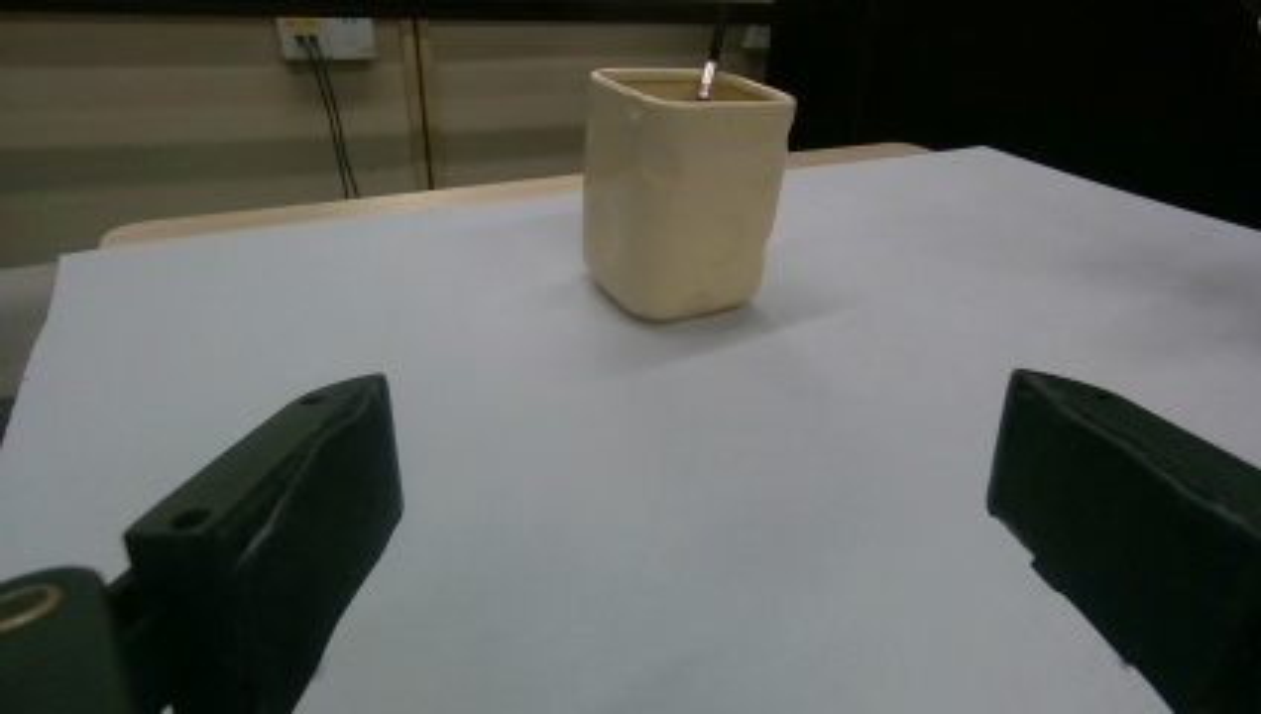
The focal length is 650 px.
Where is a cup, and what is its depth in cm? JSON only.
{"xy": [685, 194], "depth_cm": 28.7}
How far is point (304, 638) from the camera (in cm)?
6.8
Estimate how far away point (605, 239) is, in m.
0.326
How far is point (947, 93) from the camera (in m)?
1.295
